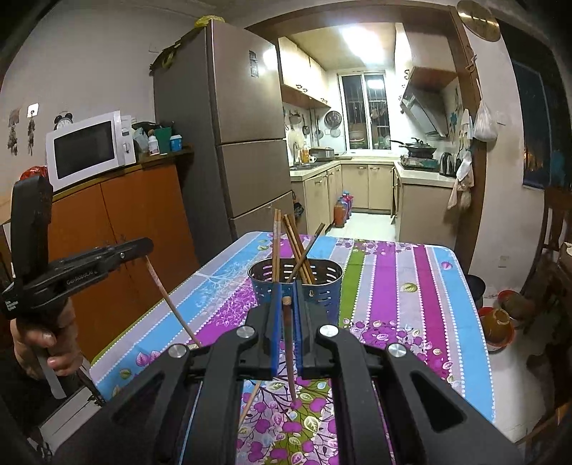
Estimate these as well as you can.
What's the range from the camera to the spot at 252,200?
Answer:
Looks like 111.6 cm.
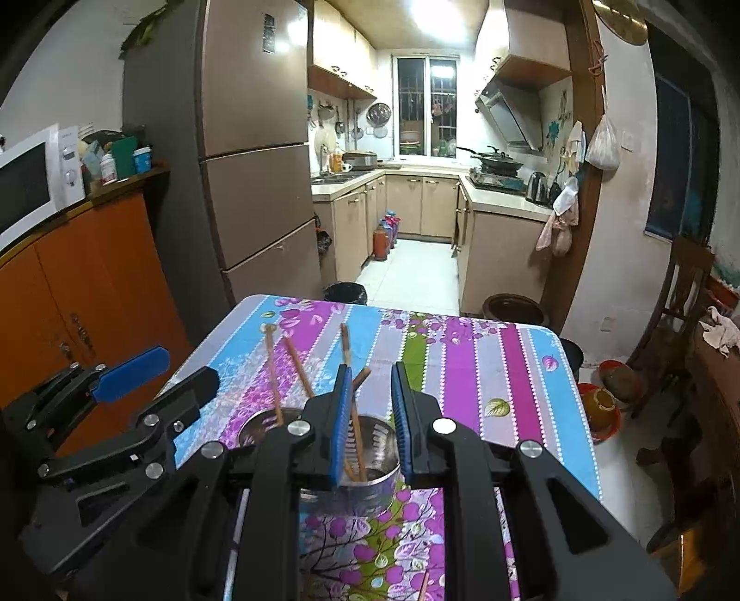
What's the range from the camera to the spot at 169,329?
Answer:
Looks like 83.9 cm.
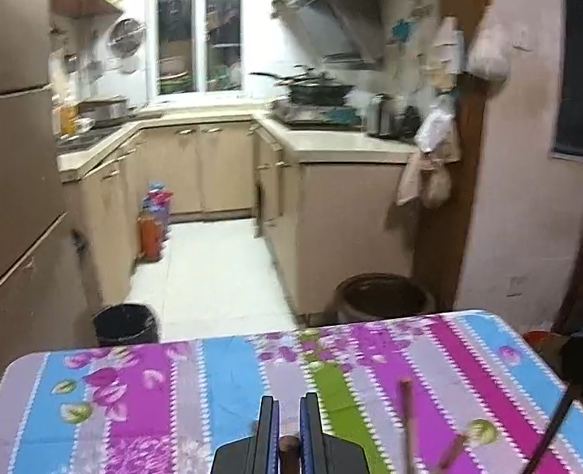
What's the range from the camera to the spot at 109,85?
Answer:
Looks like 297.3 cm.
